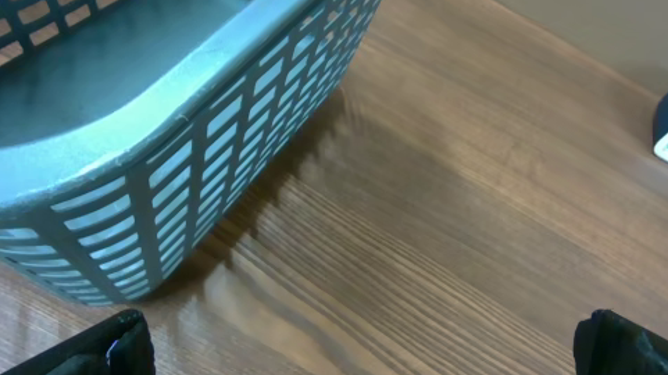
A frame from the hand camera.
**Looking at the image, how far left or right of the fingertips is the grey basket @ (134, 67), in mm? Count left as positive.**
234

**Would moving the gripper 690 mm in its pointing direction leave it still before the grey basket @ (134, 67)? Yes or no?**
No.

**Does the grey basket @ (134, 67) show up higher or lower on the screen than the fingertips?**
Higher.

